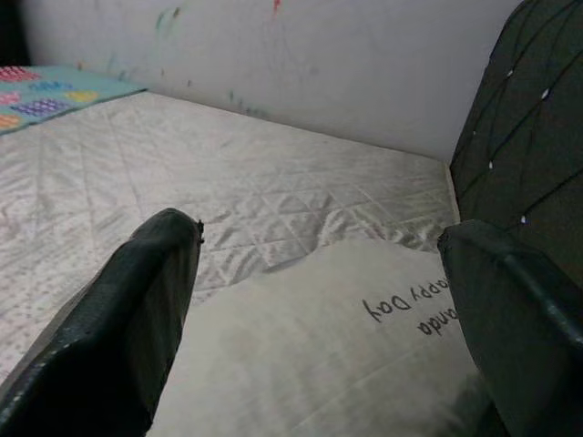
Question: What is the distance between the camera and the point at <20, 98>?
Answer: 1213 mm

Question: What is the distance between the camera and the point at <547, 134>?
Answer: 581 mm

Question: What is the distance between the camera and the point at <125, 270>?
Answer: 66 mm

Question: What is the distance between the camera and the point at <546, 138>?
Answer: 579 mm

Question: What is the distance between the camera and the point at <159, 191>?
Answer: 849 mm

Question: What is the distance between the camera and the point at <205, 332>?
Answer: 368 mm

